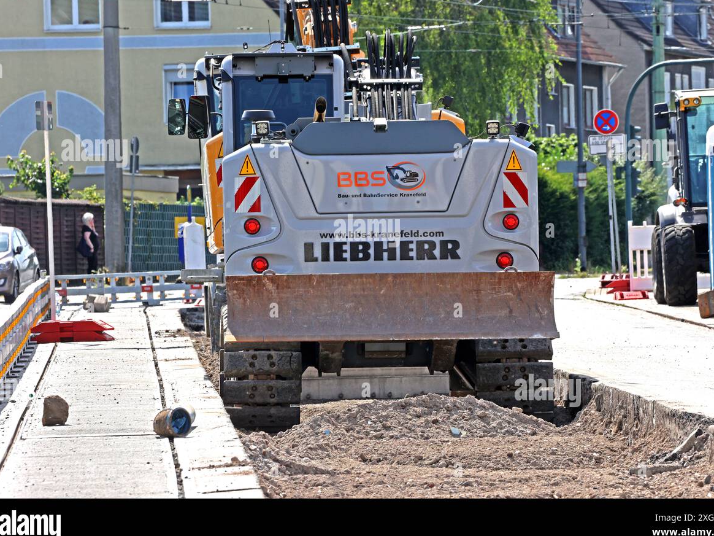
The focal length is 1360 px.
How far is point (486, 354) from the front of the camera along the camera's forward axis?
972 centimetres

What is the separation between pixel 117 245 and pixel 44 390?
1694cm

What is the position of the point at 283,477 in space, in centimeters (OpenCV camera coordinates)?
(-39, 111, 726)

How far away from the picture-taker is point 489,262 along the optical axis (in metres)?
9.96

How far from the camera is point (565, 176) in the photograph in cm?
4075

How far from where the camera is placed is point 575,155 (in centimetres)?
4864

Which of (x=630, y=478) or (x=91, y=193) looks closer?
(x=630, y=478)

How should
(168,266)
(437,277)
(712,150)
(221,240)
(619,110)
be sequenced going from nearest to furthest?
(437,277) → (221,240) → (712,150) → (168,266) → (619,110)

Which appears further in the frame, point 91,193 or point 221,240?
point 91,193

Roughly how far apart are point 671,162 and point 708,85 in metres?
43.2

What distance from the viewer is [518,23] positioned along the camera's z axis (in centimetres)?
4158

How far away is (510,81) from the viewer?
41.8 meters

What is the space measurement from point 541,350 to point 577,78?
34.9 m

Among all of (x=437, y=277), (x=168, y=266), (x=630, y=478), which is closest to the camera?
(x=630, y=478)

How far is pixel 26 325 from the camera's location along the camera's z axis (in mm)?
14444

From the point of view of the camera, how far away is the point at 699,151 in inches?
832

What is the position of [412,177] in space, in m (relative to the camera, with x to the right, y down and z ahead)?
(0.40, -0.66, 9.87)

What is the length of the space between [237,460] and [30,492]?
1.06 m

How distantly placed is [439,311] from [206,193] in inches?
191

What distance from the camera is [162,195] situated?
1630 inches

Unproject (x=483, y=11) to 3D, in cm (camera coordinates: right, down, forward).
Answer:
(382, -777, 4115)

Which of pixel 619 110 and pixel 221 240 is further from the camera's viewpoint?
pixel 619 110

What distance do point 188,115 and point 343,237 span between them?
3561mm
